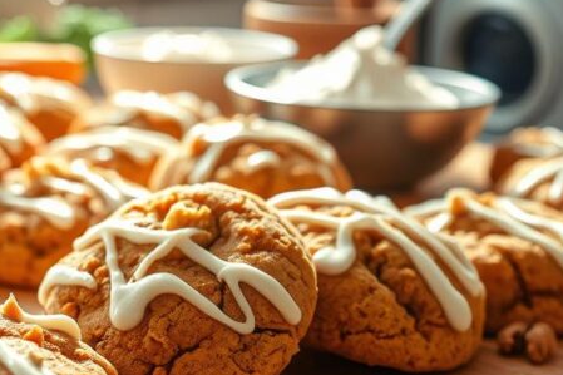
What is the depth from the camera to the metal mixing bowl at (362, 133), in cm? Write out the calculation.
Opposite edges: (226, 87), (499, 97)
Real span parallel to the image plane ≈ 11.2 cm
Span in pixels = √((499 − 226)² + (97 − 87)²) = 273 px
Focal length ≈ 1780 px
Distance = focal length × real span / span in pixels = 1780 × 11.2 / 273 = 73.0 cm
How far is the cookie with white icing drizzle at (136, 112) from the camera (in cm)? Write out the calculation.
Opposite edges: (82, 113), (221, 116)
Real span parallel to the image plane ≈ 5.8 cm
Span in pixels = √((221 − 82)² + (116 − 113)²) = 139 px
Distance = focal length × real span / span in pixels = 1780 × 5.8 / 139 = 74.3 cm
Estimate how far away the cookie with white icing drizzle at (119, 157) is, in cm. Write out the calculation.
Opposite edges: (50, 142), (152, 176)
Real span parallel to the image plane ≈ 4.3 cm
Span in pixels = √((152 − 50)² + (176 − 142)²) = 108 px
Distance = focal length × real span / span in pixels = 1780 × 4.3 / 108 = 70.9 cm
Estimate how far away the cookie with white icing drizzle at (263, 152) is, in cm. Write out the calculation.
Opposite edges: (155, 168), (353, 185)
Real span parallel to the image plane ≈ 7.3 cm
Span in pixels = √((353 − 155)² + (185 − 168)²) = 199 px
Distance = focal length × real span / span in pixels = 1780 × 7.3 / 199 = 65.3 cm
